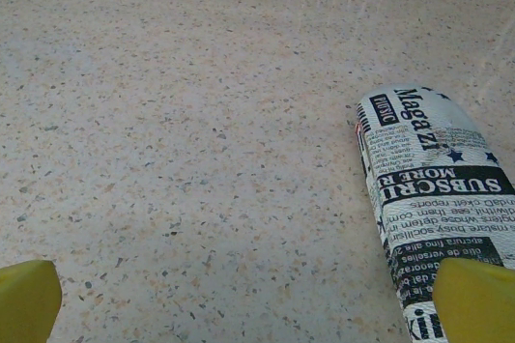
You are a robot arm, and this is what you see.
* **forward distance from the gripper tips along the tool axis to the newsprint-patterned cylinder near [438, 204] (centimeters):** 7
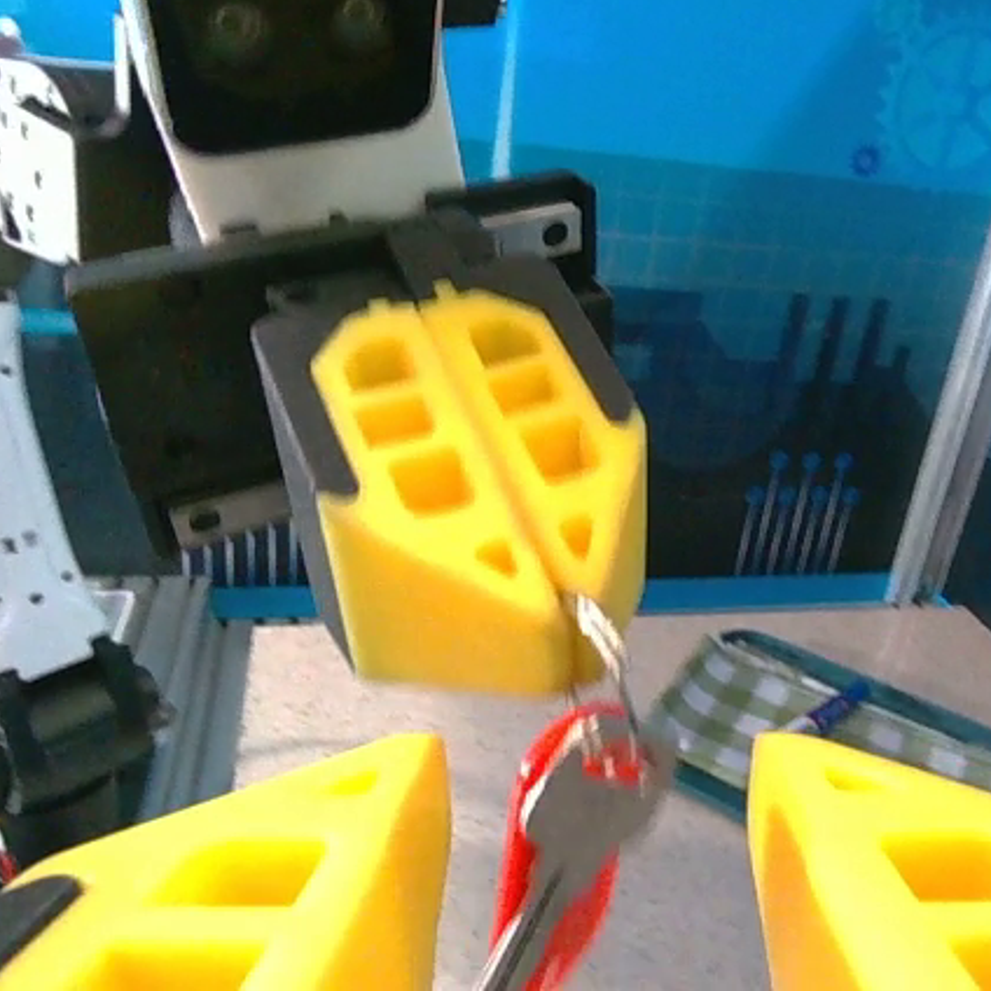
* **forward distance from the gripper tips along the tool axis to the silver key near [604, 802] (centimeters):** 2
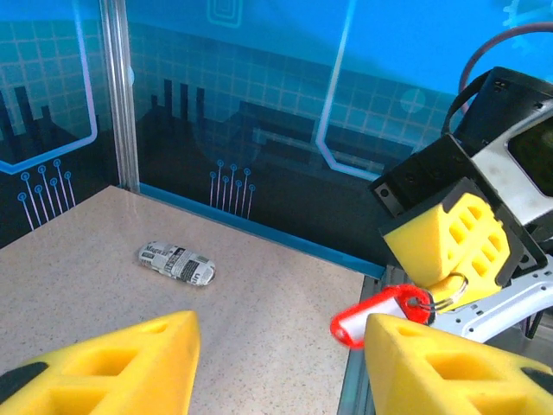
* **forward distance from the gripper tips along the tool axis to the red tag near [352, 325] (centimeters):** 5
